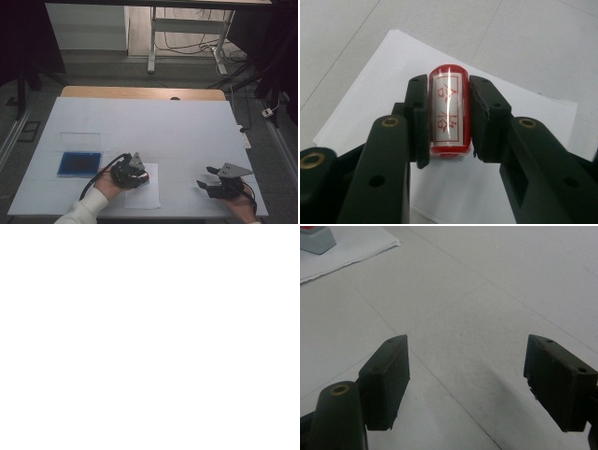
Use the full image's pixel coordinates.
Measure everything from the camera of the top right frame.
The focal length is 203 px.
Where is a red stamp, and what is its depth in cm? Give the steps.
Pixel: (448, 112)
Opposite edges: (448, 64), (450, 155)
Span in the image = √((450 − 448)² + (155 − 64)²) = 91 px
Real span ≈ 4.9 cm
Depth = focal length × real span ÷ span in the image = 203 × 4.9 ÷ 91 = 10.9 cm
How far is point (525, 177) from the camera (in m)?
0.074
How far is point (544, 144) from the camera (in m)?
0.068
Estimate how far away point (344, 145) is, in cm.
13.3
